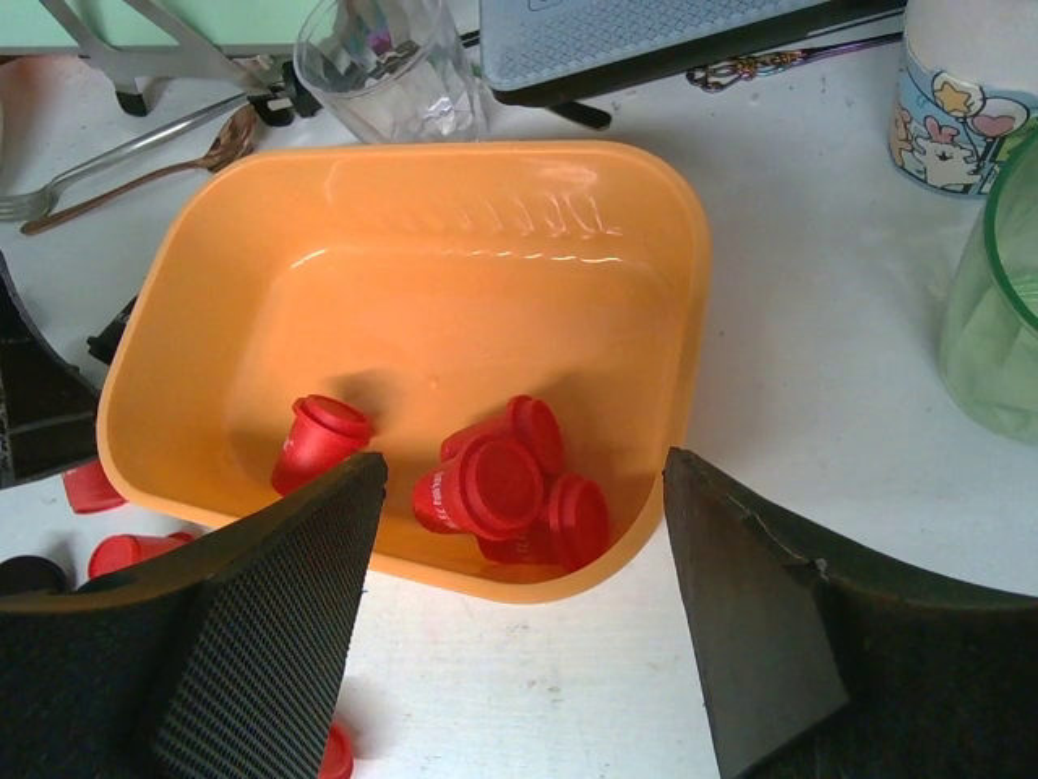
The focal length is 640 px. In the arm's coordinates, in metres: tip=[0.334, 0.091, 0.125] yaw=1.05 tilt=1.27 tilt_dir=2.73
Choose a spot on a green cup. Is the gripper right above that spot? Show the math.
Green cup: pixel (990, 340)
Spot straight below the gripper: (593, 532)
Offset right in the picture ≈ 0.123 m
Offset up in the picture ≈ 0.039 m
Picture right, in the arm's axes = (cos(yaw), sin(yaw)) = (cos(1.05), sin(1.05)) = (0.498, 0.867)
Picture up, in the arm's axes = (-sin(yaw), cos(yaw)) = (-0.867, 0.498)
Move = offset right × picture right + offset up × picture up = 0.123 × (0.498, 0.867) + 0.039 × (-0.867, 0.498) = (0.027, 0.126) m
Target = tip + move = (0.334, 0.091) + (0.027, 0.126) = (0.361, 0.217) m
Distance to move = √(0.027² + 0.126²) = 0.129 m
Lined up (within 0.02 m)? 0.129 ≥ 0.02, so no
